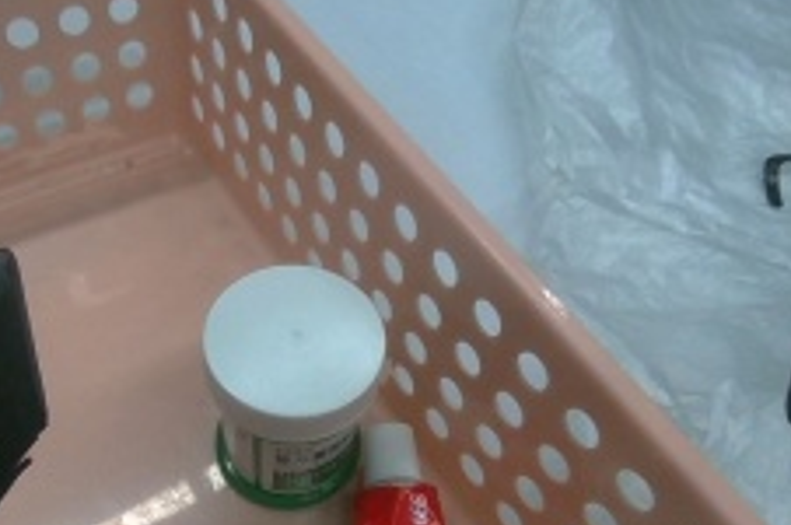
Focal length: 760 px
> compared to the pink basket at 145,138, is the white-capped jar closer to or farther from the camera?
Closer
> quick one: does the white-capped jar move right or left to get to the pink basket at 145,138?
Left
> In the image, going from the white-capped jar to the pink basket at 145,138, is the direction up or down?
Up
> Would a 4.9 cm gap between the fingers be too small for the white-capped jar?
Nope
